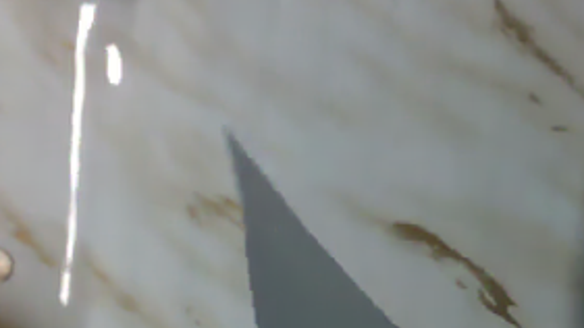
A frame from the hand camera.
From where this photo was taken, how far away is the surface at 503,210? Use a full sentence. The image puts the surface at 503,210 at a depth of 23.3 in.
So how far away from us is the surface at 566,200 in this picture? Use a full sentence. Seen from the camera, the surface at 566,200 lies at a depth of 22.8 in.
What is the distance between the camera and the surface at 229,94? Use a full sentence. The range from the camera to the surface at 229,94 is 25.0 in.
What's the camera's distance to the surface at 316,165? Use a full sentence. The camera's distance to the surface at 316,165 comes out to 24.5 in.
